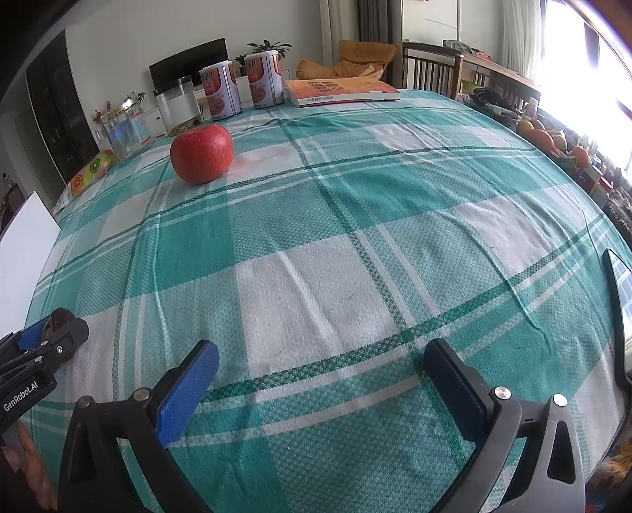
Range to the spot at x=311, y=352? 11.3 centimetres
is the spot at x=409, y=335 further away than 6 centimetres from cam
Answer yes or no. Yes
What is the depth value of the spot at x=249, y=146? 26.7 centimetres
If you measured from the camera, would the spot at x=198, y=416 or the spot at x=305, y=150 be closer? The spot at x=198, y=416
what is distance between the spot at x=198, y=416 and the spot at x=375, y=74 194.2 centimetres
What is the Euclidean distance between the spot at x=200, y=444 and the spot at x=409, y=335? 11.9 centimetres
